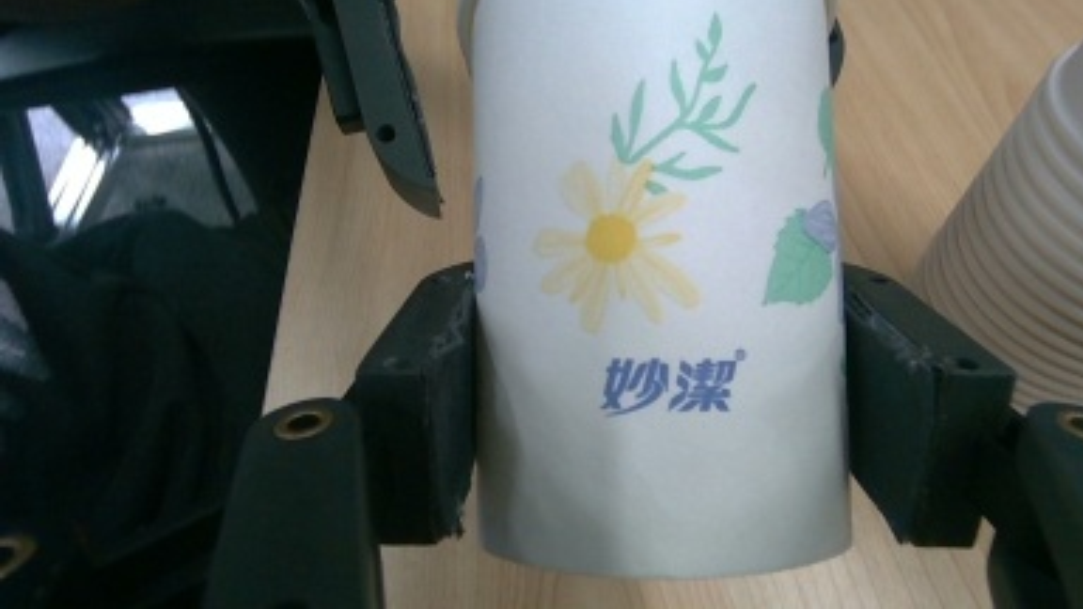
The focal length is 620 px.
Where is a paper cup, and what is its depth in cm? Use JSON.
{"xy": [661, 458], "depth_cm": 7.1}
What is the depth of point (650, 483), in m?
0.071
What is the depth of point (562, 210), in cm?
7.7
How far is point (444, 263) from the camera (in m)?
0.238
